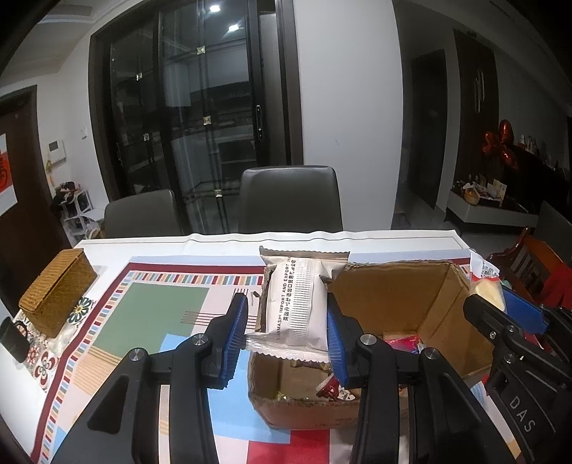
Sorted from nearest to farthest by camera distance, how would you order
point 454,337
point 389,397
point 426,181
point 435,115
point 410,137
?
1. point 389,397
2. point 454,337
3. point 435,115
4. point 426,181
5. point 410,137

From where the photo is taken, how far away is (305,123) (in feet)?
3.48

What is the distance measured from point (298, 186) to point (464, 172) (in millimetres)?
2193

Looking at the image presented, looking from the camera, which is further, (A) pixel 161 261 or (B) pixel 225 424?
(A) pixel 161 261

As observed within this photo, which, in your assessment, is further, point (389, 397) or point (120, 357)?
point (120, 357)

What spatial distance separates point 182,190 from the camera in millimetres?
1459

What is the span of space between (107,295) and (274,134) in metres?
1.17

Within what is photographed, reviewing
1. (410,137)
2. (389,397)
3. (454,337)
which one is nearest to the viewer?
(389,397)

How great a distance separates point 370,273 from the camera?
228 millimetres

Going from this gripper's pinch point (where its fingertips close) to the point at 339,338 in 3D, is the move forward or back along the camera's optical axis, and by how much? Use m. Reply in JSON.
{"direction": "back", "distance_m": 0.052}

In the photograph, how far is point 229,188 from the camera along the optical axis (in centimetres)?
143.9

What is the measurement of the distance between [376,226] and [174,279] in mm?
1276

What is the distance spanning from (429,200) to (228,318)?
3.09 m

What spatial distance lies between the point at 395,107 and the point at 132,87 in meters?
1.78

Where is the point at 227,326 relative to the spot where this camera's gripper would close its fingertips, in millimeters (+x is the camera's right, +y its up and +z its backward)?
(-23, 0, 47)

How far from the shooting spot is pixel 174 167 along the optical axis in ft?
4.39

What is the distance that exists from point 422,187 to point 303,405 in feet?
10.67

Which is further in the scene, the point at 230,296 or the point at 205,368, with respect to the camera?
the point at 230,296

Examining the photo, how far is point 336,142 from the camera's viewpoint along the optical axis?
110.4cm

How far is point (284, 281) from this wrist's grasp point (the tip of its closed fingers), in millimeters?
30

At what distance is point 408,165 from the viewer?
2.92 metres

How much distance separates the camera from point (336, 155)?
3.754ft

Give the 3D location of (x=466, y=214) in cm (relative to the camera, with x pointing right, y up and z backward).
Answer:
(178.8, 27.5, -159.4)

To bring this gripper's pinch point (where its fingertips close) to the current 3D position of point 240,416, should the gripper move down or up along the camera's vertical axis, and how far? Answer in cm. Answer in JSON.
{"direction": "down", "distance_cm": 18.6}

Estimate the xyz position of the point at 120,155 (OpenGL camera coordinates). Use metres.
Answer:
(-1.322, 0.707, -1.322)

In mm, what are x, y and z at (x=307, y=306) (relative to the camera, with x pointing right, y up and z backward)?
(11, -29, -98)

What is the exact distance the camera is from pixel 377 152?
43.60 inches
